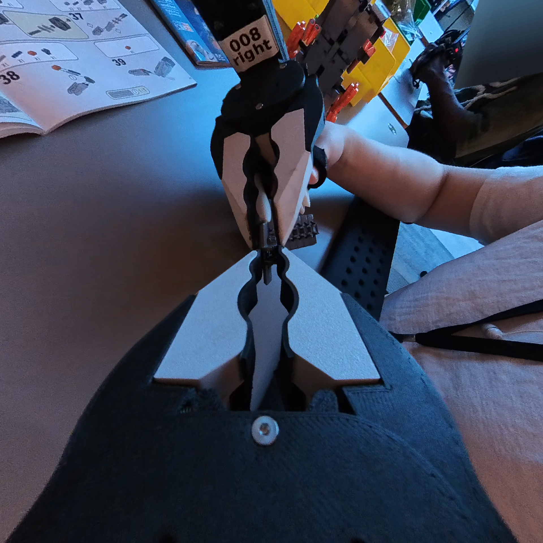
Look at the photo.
**Question:** How much is the distance from the spot at pixel column 41, row 221 to the spot at pixel column 122, row 258, in inches? Just the number.
**Answer:** 2.1

**Question:** What's the distance to the spot at pixel column 189, row 269 from the camera position, in inches? Just the number.
**Answer:** 8.1

**Question:** Does the spot at pixel column 490, row 238 lie farther from the camera than the spot at pixel column 122, row 258? (Y/N)
**Answer:** Y

